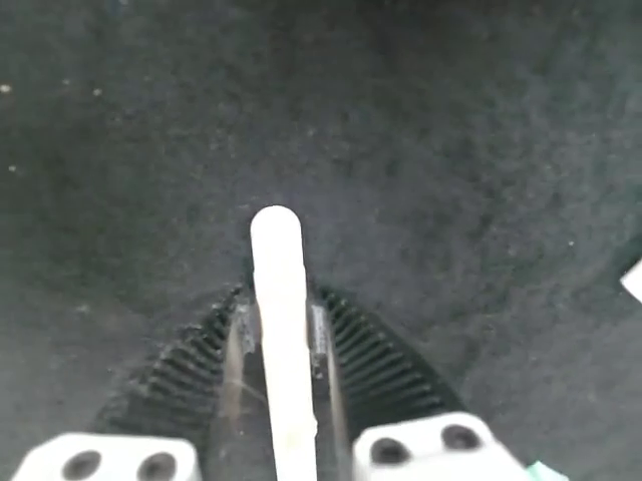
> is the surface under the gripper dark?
yes, the surface is dark, with a few light specks on it.
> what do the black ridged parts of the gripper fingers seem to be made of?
black plastic or rubber
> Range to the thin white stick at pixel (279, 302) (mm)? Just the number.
119
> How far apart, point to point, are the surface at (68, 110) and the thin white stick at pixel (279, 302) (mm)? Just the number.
66
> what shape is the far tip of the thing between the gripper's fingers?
the tip is rounded.
